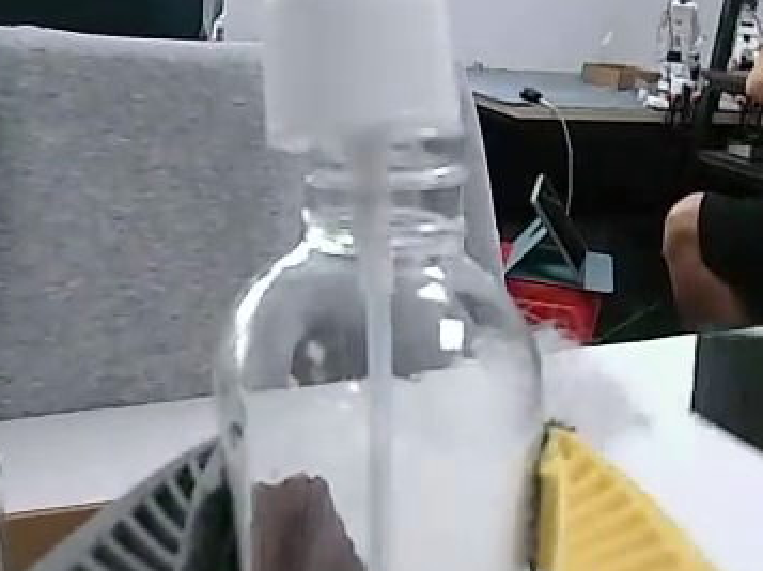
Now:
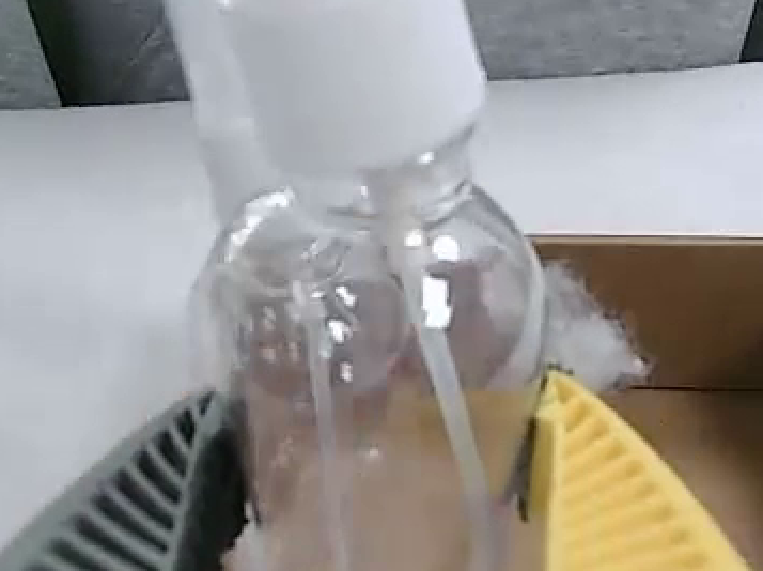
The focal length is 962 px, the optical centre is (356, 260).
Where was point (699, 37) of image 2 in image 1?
hidden
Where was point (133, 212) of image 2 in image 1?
out of view
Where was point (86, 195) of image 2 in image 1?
out of view
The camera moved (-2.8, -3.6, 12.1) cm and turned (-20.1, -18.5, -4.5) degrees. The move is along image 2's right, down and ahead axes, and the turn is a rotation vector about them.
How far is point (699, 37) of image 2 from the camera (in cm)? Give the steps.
Match in image 1: hidden, so can't triangulate
Depth: about 47.3 cm
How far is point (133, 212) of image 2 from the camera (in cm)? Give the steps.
Match in image 1: out of view, so can't triangulate
Depth: about 42.1 cm
